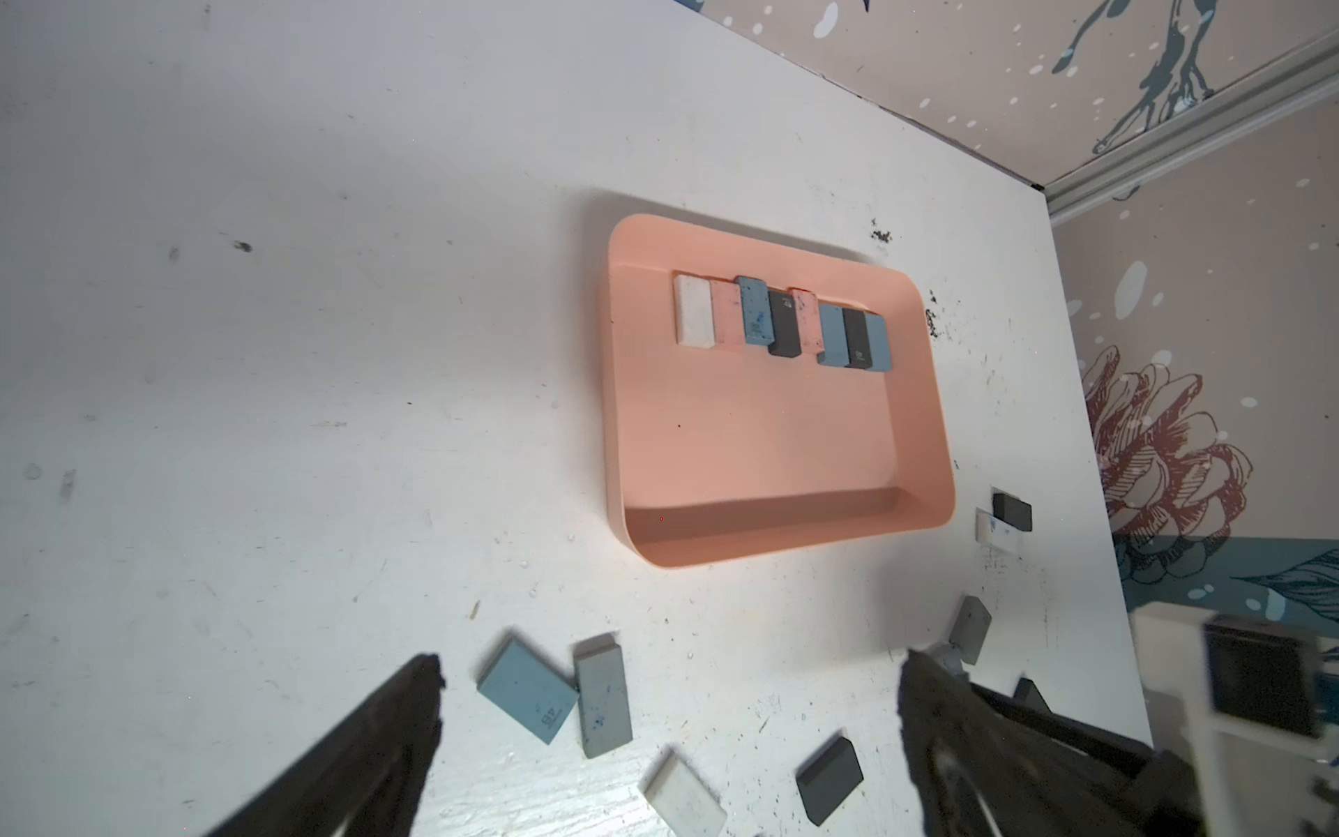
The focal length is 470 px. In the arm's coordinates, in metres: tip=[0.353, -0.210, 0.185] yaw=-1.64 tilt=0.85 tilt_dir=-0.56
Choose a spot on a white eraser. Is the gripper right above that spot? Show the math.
White eraser: pixel (684, 798)
Going straight down, the gripper lands at: (508, 596)
Error right in the image ≈ 0.097 m
Error up in the image ≈ -0.099 m
Image right, in the arm's axes = (cos(yaw), sin(yaw)) = (cos(-1.64), sin(-1.64)) = (-0.069, -0.998)
Image up, in the arm's axes = (-sin(yaw), cos(yaw)) = (0.998, -0.069)
Move = error right * image right + error up * image up = 0.097 * (-0.069, -0.998) + (-0.099) * (0.998, -0.069) = (-0.105, -0.090) m
New position = tip + move = (0.353, -0.210) + (-0.105, -0.090) = (0.248, -0.300) m
Distance to move = sqrt((-0.105)^2 + (-0.090)^2) = 0.138 m
Lined up (within 0.02 m)? 0.138 >= 0.02, so no
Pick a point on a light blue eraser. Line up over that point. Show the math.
Light blue eraser: pixel (527, 688)
Going straight down, the gripper lands at: (508, 596)
Error right in the image ≈ 0.010 m
Error up in the image ≈ -0.038 m
Image right, in the arm's axes = (cos(yaw), sin(yaw)) = (cos(-1.64), sin(-1.64)) = (-0.069, -0.998)
Image up, in the arm's axes = (-sin(yaw), cos(yaw)) = (0.998, -0.069)
Move = error right * image right + error up * image up = 0.010 * (-0.069, -0.998) + (-0.038) * (0.998, -0.069) = (-0.039, -0.007) m
New position = tip + move = (0.353, -0.210) + (-0.039, -0.007) = (0.314, -0.217) m
Distance to move = sqrt((-0.039)^2 + (-0.007)^2) = 0.040 m
Already lined up (within 0.02 m)? 0.040 >= 0.02, so no
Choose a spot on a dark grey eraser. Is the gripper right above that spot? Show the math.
Dark grey eraser: pixel (830, 779)
Going straight down, the gripper lands at: (508, 596)
Error right in the image ≈ 0.201 m
Error up in the image ≈ -0.109 m
Image right, in the arm's axes = (cos(yaw), sin(yaw)) = (cos(-1.64), sin(-1.64)) = (-0.069, -0.998)
Image up, in the arm's axes = (-sin(yaw), cos(yaw)) = (0.998, -0.069)
Move = error right * image right + error up * image up = 0.201 * (-0.069, -0.998) + (-0.109) * (0.998, -0.069) = (-0.123, -0.193) m
New position = tip + move = (0.353, -0.210) + (-0.123, -0.193) = (0.230, -0.403) m
Distance to move = sqrt((-0.123)^2 + (-0.193)^2) = 0.229 m
Lined up (within 0.02 m)? 0.229 >= 0.02, so no
